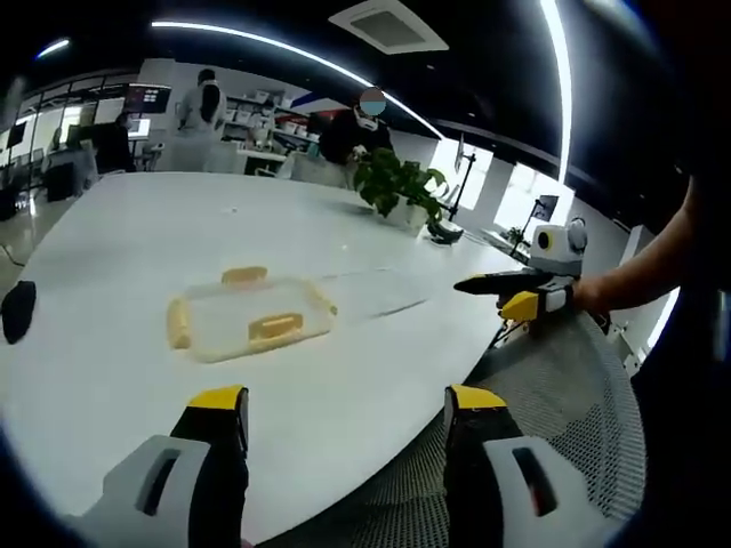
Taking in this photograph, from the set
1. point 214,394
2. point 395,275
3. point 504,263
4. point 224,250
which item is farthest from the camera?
point 504,263

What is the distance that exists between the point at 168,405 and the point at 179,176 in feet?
3.242

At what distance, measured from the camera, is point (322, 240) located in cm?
54.3

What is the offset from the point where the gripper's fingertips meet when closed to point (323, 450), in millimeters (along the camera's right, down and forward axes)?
(-24, 85, 28)

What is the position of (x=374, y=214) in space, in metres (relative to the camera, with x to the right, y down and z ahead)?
(0.071, -0.273, 1.032)

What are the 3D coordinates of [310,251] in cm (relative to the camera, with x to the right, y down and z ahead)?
(-9.3, -4.9, 46.8)

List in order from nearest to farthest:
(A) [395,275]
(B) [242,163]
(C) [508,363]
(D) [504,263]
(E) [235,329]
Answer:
1. (E) [235,329]
2. (C) [508,363]
3. (A) [395,275]
4. (D) [504,263]
5. (B) [242,163]

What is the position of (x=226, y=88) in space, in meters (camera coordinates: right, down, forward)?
(-2.937, -4.221, 3.578)

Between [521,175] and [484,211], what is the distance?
4.549 ft

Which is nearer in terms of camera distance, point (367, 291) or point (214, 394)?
point (214, 394)

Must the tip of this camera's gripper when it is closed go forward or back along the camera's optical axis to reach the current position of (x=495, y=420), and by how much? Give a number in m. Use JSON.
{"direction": "back", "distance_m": 0.057}

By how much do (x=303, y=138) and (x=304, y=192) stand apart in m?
4.506

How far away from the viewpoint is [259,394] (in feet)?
0.584

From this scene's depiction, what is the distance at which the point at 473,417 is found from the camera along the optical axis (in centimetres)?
7.3

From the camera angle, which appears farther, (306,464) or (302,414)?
(302,414)

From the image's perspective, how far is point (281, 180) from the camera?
3.726 feet

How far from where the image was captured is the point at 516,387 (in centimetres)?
24.1

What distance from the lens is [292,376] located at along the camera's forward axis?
0.209 m

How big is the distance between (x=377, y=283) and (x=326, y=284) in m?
0.106

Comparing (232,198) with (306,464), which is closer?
(306,464)

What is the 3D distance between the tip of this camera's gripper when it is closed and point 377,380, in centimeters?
13.1

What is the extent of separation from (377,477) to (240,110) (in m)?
6.224

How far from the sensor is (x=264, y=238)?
455 millimetres

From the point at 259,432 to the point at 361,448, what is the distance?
0.271 feet

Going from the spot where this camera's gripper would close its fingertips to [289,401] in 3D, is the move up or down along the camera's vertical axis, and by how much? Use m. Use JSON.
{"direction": "down", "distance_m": 0.057}

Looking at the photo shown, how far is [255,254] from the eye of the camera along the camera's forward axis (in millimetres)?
388

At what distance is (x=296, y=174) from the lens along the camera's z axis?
104.76 inches
